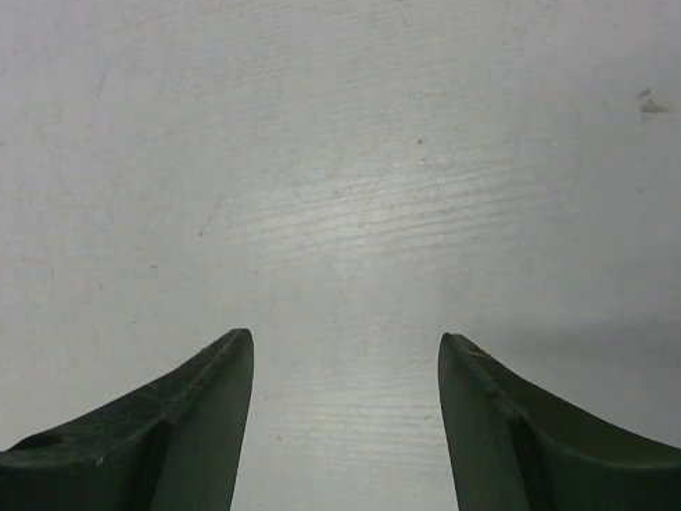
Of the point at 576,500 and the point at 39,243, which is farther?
the point at 39,243

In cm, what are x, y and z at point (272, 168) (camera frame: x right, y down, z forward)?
(-3.2, -4.1, 26.0)

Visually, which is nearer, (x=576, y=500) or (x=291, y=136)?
(x=576, y=500)

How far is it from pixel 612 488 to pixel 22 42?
14.32 inches

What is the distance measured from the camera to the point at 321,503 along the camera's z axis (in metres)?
0.254

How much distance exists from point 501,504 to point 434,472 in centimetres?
15.7

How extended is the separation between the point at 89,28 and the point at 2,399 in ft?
0.726

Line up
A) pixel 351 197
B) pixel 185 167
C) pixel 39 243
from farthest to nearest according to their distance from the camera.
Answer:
pixel 39 243 > pixel 185 167 > pixel 351 197

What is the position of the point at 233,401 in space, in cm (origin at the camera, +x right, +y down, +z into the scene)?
(-2.5, 3.4, 12.7)

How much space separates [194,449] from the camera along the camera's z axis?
9.6cm

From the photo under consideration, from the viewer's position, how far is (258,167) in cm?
26.3

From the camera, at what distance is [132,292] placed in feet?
0.956

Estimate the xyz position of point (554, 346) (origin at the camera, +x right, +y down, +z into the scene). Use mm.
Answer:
(86, 37, 216)

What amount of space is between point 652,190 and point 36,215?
312 millimetres

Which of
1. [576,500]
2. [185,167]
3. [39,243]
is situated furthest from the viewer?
[39,243]

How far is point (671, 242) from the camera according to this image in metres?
0.201

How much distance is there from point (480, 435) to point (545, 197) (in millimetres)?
141

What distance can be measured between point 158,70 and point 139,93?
16mm

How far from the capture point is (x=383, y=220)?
24.1 centimetres

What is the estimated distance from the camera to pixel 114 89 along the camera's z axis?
0.293 m

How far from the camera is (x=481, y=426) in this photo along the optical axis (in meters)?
0.100

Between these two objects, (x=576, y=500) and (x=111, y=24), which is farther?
(x=111, y=24)

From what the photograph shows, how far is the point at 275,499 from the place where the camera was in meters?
0.262
